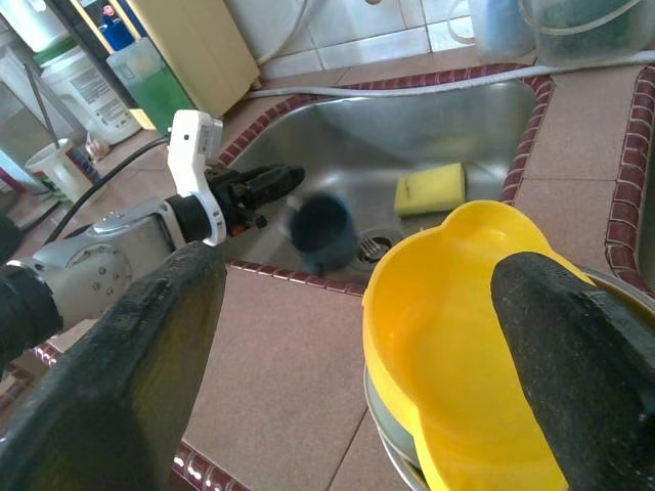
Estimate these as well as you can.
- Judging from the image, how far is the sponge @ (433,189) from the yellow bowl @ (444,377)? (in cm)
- approximately 41.9cm
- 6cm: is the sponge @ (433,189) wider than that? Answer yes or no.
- yes
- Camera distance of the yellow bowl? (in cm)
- approximately 18.3cm
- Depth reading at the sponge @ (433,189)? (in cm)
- approximately 57.0cm
